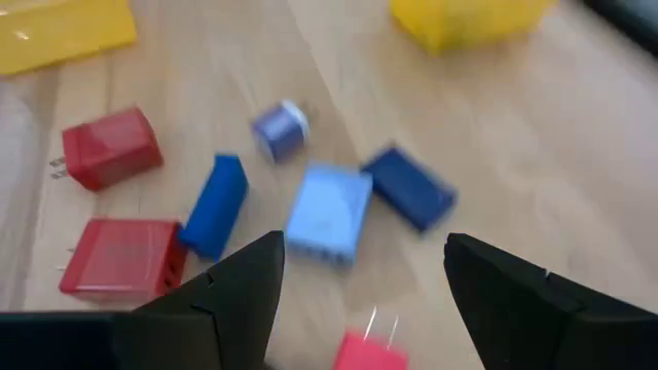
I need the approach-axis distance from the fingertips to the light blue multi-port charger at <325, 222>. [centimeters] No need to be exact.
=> 8 centimetres
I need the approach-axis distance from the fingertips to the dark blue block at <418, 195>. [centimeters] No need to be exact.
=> 11 centimetres
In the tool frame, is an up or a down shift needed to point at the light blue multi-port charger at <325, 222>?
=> down
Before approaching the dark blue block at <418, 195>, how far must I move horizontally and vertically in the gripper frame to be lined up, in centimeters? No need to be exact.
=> right: 5 centimetres and down: 3 centimetres
